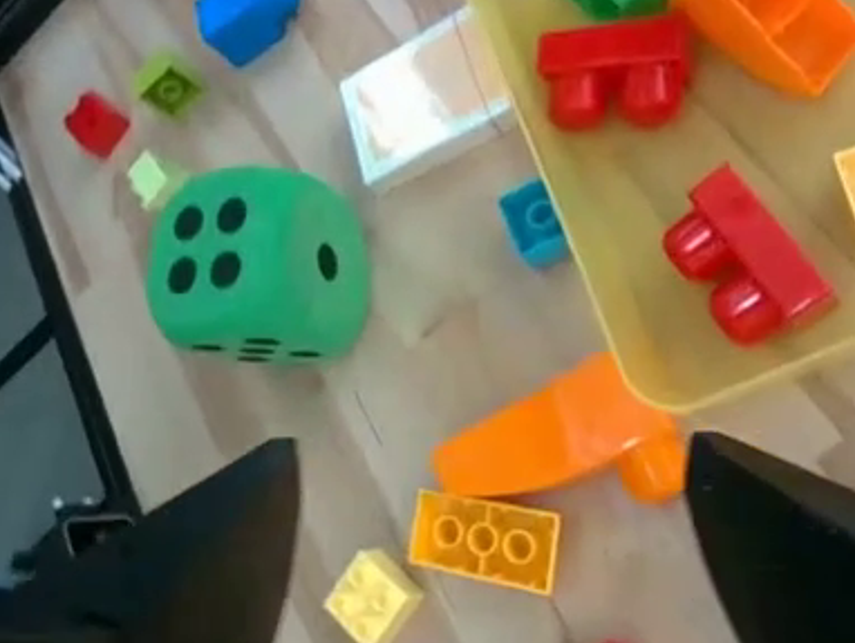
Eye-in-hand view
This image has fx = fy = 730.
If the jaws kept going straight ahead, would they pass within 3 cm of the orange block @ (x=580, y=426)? no
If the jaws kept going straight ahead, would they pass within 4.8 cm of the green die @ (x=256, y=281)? no
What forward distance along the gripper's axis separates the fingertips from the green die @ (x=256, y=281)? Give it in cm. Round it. approx. 20 cm
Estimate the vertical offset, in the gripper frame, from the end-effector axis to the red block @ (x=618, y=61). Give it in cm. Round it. up: 6 cm
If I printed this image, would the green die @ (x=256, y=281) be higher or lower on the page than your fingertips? higher
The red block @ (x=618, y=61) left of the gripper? no
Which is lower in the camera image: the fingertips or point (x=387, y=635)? point (x=387, y=635)
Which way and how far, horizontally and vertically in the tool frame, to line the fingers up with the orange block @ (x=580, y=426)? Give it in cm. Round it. right: 4 cm / down: 7 cm
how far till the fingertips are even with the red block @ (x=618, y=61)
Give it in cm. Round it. approx. 23 cm
